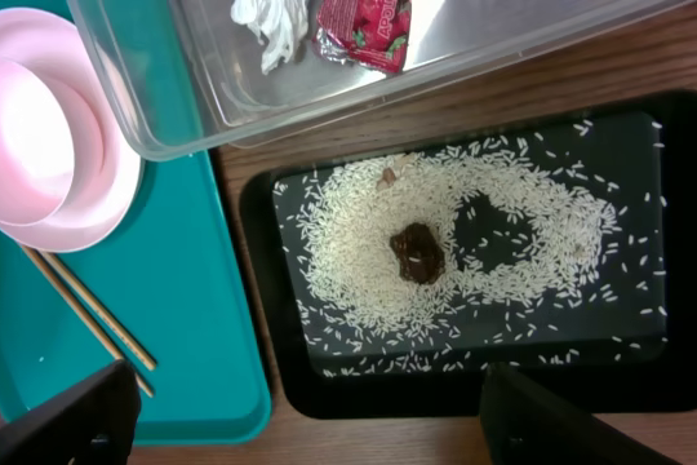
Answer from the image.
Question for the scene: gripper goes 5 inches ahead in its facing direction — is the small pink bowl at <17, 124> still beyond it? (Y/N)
Y
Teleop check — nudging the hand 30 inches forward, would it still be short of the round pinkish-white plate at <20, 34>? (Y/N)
N
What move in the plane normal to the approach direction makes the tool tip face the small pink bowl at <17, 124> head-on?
Left 9.5 inches / up 0.3 inches
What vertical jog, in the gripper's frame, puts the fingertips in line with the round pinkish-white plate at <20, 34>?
Up 3.0 inches
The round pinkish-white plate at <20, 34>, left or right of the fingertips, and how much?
Left 8.7 inches
